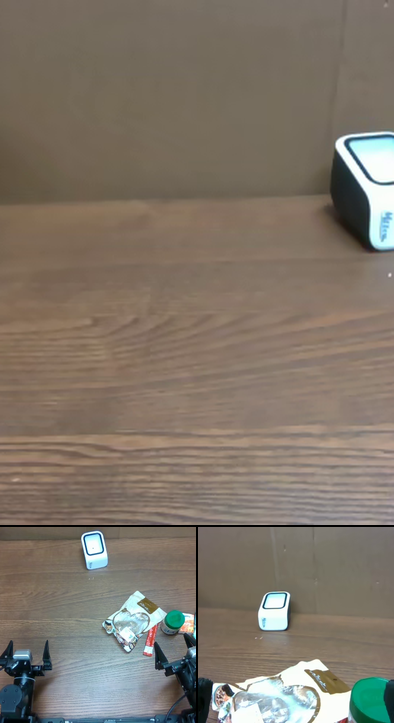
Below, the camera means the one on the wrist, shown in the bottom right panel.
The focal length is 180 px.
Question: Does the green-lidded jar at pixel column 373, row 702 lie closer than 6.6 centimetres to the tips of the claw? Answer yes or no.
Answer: No

